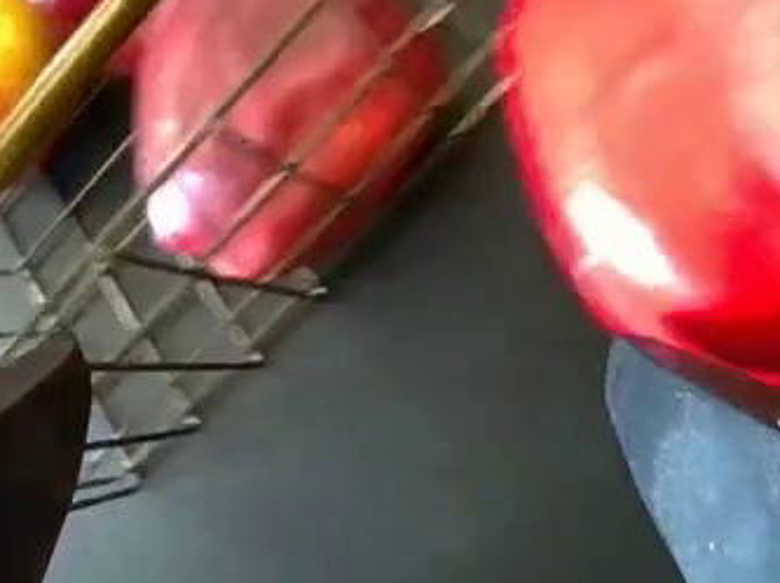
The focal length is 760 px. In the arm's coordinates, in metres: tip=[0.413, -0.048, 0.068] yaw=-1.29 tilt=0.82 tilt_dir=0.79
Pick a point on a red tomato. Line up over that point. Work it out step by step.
Red tomato: at (764, 50)
Going straight down, the gripper lands at: (479, 415)
Gap right in the picture ≈ 0.057 m
Gap up in the picture ≈ 0.030 m
Picture right, in the arm's axes = (cos(yaw), sin(yaw)) = (cos(-1.29), sin(-1.29)) = (0.277, -0.961)
Picture up, in the arm's axes = (-sin(yaw), cos(yaw)) = (0.961, 0.277)
Move = gap right * picture right + gap up * picture up = 0.057 * (0.277, -0.961) + 0.030 * (0.961, 0.277) = (0.045, -0.046) m
Target = tip + move = (0.413, -0.048) + (0.045, -0.046) = (0.458, -0.094) m
Length of the move = sqrt(0.045^2 + (-0.046)^2) = 0.064 m
Lined up before moving (within 0.02 m)? 0.064 >= 0.02, so no
